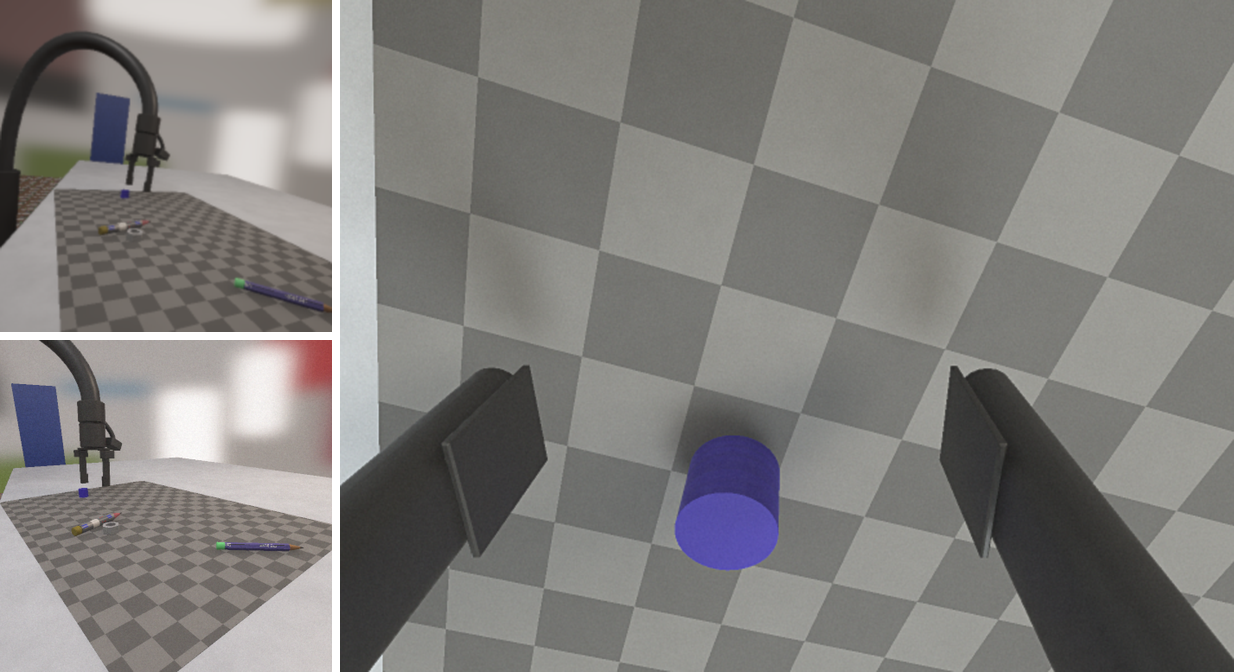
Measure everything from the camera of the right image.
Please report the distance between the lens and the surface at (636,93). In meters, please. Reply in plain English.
The distance between the lens and the surface at (636,93) is 0.112 m.

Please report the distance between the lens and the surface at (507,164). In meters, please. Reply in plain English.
The distance between the lens and the surface at (507,164) is 0.118 m.

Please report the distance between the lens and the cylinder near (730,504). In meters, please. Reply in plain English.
The distance between the lens and the cylinder near (730,504) is 0.130 m.

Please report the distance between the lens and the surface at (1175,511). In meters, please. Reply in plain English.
The distance between the lens and the surface at (1175,511) is 0.159 m.

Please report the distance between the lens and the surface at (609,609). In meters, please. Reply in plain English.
The distance between the lens and the surface at (609,609) is 0.177 m.

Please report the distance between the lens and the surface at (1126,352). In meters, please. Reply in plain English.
The distance between the lens and the surface at (1126,352) is 0.137 m.

